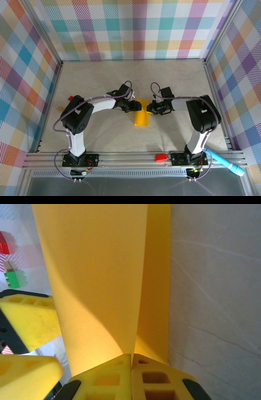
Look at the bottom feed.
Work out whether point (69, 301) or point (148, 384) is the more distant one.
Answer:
point (69, 301)
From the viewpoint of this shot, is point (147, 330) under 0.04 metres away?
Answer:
no
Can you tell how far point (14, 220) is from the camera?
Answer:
0.257 metres
